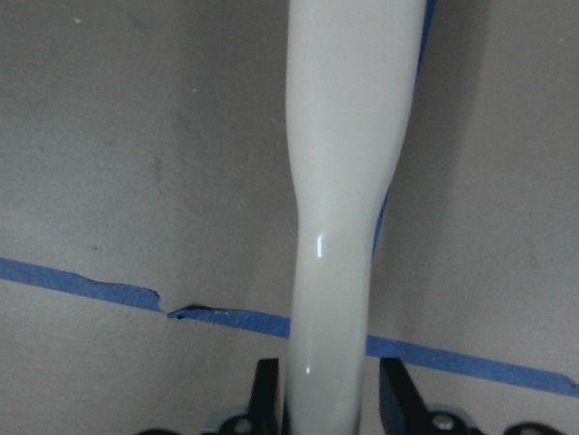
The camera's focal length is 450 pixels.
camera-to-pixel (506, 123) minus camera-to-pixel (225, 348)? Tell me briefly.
Approximately -2.8 cm.
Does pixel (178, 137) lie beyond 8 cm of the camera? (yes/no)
Yes
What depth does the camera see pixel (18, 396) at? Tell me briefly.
I'd say 21.7 cm.
